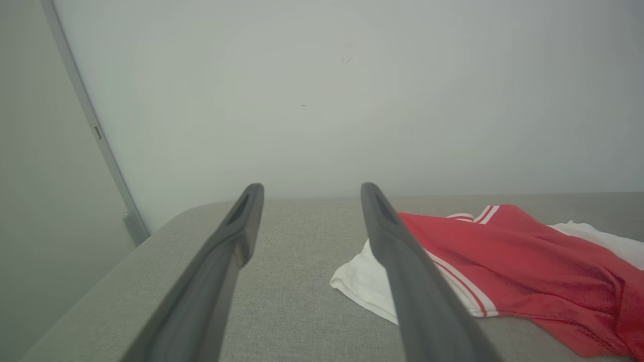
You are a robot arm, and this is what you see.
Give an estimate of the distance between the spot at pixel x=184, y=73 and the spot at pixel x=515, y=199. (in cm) about 76.3cm
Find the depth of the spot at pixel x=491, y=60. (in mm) about 511mm
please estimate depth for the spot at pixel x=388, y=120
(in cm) about 59.2cm
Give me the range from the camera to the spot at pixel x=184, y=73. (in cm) about 60.9cm
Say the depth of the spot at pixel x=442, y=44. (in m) about 0.513m
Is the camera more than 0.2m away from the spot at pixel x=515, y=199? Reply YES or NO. YES
